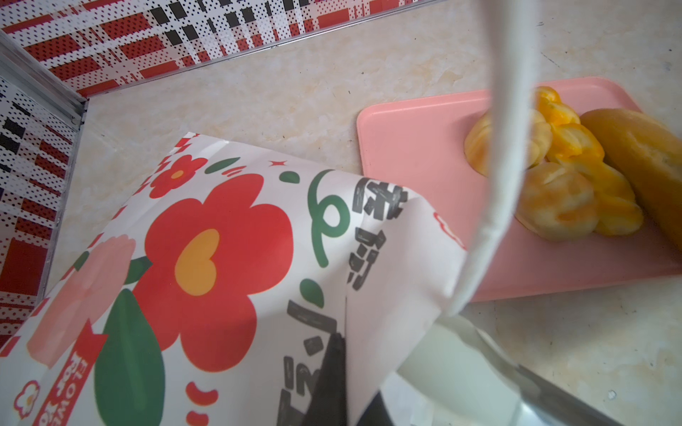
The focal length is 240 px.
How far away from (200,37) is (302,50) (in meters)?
0.198

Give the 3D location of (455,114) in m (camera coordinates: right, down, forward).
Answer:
(0.160, -0.131, 0.349)

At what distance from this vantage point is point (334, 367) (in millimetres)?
74

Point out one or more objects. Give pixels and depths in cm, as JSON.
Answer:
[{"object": "pink tray", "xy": [413, 147], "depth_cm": 32.8}]

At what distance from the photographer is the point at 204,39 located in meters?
0.455

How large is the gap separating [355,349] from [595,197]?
32.5 cm

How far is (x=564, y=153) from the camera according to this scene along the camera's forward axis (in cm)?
29.0

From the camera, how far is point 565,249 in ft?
0.852

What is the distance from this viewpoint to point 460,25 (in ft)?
1.460

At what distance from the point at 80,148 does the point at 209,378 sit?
46.9 centimetres

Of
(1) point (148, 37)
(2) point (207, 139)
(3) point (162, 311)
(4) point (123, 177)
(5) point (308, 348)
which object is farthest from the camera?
(1) point (148, 37)

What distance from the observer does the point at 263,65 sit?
43.2cm

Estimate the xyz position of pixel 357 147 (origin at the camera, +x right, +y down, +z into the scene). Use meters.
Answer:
(0.016, -0.084, 0.338)

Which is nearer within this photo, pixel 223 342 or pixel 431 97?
pixel 223 342

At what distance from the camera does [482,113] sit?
34.6cm

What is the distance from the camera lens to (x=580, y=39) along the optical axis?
406mm

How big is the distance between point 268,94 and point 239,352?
15.07 inches

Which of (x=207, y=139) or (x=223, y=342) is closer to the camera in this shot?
(x=223, y=342)
